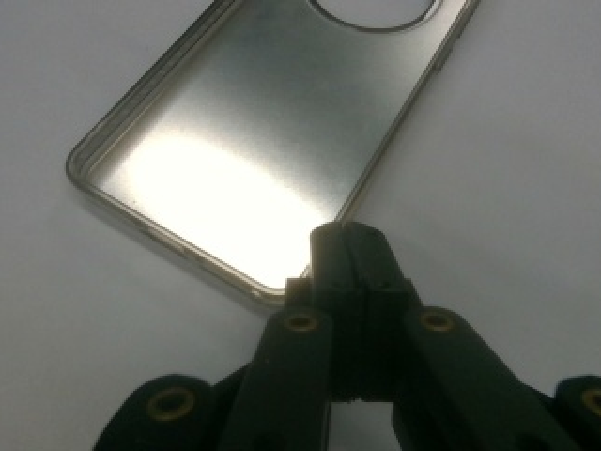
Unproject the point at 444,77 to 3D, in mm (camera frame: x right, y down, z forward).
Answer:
(51, -53, 145)

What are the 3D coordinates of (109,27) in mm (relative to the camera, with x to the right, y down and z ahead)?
(-70, -73, 150)

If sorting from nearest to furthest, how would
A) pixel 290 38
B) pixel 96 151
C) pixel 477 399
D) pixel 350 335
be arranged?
pixel 477 399 < pixel 350 335 < pixel 96 151 < pixel 290 38

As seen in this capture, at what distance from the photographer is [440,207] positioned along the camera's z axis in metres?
0.124

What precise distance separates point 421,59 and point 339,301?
4.41 inches

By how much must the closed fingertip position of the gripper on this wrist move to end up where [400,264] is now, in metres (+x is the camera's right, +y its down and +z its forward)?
(0.018, 0.004, 0.004)

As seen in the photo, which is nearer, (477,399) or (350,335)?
(477,399)

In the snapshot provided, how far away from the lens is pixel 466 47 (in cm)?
15.1

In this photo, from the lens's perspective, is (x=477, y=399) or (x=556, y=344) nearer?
(x=477, y=399)

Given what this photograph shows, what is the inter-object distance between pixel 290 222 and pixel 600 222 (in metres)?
0.095

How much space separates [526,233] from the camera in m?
0.121

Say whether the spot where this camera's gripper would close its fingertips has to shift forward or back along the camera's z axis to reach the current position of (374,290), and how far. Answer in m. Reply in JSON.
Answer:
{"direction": "back", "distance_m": 0.041}

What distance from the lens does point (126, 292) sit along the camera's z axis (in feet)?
0.364

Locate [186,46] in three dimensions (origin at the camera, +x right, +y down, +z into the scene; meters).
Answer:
(-0.040, -0.064, 0.145)

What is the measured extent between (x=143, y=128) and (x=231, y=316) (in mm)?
68

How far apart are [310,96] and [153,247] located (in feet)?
0.234

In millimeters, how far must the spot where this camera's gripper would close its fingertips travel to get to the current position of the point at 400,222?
23

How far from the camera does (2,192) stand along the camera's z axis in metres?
0.122

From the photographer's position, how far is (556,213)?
124 mm

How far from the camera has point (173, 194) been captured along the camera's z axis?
122mm

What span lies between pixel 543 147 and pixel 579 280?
46 mm

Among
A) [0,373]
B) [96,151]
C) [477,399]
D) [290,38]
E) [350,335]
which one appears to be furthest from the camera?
[290,38]

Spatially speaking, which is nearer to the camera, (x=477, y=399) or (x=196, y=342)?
(x=477, y=399)

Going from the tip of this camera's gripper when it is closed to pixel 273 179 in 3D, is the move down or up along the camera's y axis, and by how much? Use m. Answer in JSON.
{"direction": "up", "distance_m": 0.021}

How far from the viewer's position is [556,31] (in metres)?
0.156

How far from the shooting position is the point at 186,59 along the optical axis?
14.3 cm

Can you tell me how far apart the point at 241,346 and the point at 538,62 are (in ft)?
0.475
